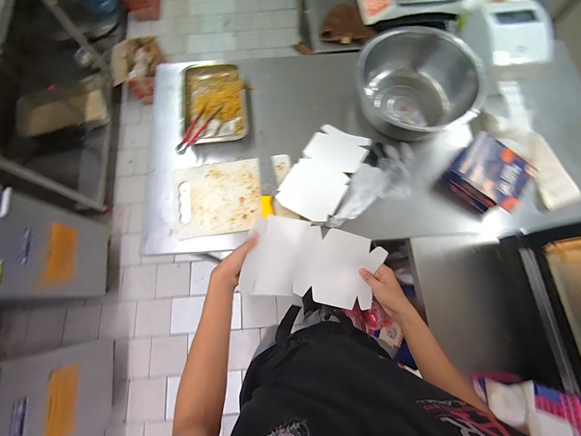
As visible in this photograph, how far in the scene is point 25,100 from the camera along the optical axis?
5.429ft

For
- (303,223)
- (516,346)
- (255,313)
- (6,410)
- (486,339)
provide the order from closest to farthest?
(303,223)
(516,346)
(486,339)
(6,410)
(255,313)

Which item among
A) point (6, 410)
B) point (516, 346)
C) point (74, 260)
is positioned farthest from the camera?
point (74, 260)

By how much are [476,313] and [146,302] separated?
1662 mm

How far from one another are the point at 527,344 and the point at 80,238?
1.79 m

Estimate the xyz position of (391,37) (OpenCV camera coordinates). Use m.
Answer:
(0.299, -0.535, 0.760)

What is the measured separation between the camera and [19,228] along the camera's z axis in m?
0.99

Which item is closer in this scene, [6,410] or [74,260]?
[6,410]

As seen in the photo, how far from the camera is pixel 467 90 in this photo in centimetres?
81.9

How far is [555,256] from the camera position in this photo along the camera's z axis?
0.59 metres

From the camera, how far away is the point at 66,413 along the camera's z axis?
1.03 m

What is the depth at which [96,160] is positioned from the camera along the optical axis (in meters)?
1.62

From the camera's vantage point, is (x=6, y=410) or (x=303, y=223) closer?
(x=303, y=223)

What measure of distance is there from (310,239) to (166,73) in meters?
0.83

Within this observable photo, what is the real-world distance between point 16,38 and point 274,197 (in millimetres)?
2140

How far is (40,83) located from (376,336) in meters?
2.72

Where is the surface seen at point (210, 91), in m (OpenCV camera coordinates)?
(-0.286, -0.456, 0.924)

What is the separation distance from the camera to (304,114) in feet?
3.01

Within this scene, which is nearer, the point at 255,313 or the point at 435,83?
the point at 435,83

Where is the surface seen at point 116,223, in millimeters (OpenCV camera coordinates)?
(-1177, 39, 1737)

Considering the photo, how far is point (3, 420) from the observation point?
2.700ft

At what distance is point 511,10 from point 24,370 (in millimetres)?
2037

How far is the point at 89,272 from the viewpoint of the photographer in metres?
1.32
